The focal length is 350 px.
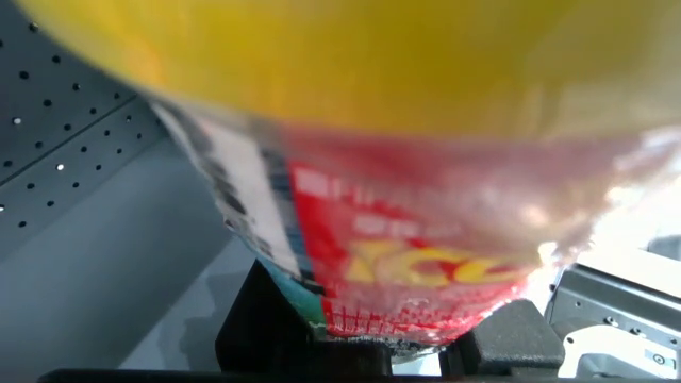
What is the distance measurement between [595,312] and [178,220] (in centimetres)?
47.7

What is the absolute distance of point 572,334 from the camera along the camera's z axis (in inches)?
15.33

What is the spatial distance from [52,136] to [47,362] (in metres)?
0.177

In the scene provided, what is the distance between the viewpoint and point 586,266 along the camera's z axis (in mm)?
441

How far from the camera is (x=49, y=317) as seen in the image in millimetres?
232

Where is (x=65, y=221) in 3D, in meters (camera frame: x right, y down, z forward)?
(-0.224, 0.021, 0.281)

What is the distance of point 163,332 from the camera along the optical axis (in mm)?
236

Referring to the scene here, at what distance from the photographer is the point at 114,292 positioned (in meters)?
0.249

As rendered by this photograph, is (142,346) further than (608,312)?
No

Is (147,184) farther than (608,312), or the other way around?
(608,312)

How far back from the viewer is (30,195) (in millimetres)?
280

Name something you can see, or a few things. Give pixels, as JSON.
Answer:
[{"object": "can", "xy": [404, 213]}]

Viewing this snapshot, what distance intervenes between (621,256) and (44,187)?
0.627m

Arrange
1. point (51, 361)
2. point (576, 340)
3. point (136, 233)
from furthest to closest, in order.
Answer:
1. point (576, 340)
2. point (136, 233)
3. point (51, 361)

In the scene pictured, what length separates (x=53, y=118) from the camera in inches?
11.06

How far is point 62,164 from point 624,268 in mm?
616

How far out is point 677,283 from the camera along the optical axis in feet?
1.315

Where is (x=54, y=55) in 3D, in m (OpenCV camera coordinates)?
(-0.223, -0.110, 0.269)
